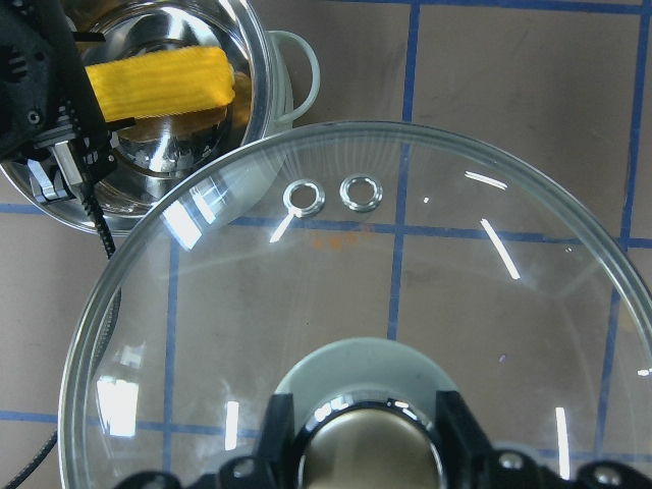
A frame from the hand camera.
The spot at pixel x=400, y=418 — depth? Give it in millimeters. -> 134 millimetres.
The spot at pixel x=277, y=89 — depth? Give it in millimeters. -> 381 millimetres.
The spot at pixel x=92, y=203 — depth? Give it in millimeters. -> 320 millimetres.
